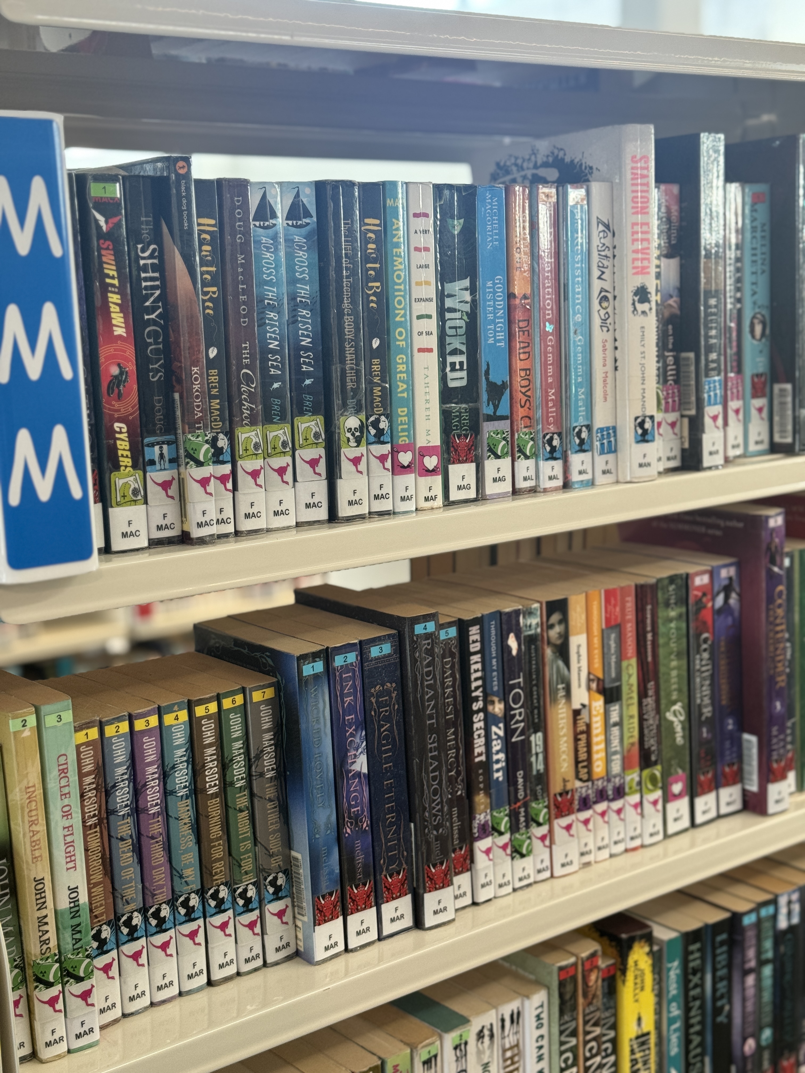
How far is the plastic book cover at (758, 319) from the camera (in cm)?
116.1
